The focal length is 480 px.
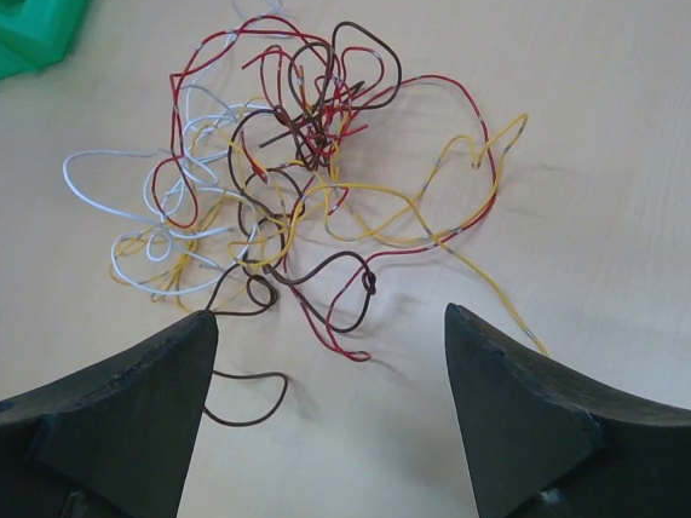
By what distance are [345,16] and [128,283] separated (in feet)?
0.715

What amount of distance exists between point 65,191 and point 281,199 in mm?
210

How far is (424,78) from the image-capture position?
25.4 centimetres

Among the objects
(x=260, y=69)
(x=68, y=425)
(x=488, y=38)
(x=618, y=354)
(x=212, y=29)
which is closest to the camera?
(x=68, y=425)

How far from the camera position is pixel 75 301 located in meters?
0.326

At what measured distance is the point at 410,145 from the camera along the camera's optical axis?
245mm

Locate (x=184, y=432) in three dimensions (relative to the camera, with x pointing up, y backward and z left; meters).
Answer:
(-0.043, -0.119, 0.040)

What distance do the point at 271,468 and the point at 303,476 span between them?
0.018 metres

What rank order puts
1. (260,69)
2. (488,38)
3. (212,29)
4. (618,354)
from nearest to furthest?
(618,354), (488,38), (260,69), (212,29)

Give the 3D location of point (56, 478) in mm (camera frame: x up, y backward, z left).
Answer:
(-31, -68, 41)

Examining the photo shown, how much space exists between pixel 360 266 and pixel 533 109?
0.361ft

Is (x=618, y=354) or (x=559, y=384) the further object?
(x=618, y=354)

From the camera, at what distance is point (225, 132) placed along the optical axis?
311mm

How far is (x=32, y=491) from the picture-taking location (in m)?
0.063

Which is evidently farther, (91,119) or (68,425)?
(91,119)

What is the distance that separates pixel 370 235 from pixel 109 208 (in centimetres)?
20.5

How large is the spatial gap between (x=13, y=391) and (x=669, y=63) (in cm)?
42.5

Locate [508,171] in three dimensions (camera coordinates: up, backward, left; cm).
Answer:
(4.0, -21.8, -7.5)

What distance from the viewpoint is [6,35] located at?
1.288 feet

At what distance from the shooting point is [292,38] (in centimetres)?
31.0

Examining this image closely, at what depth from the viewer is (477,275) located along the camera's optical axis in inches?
8.27

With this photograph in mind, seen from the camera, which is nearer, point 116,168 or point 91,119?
point 116,168

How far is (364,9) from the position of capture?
0.289 m
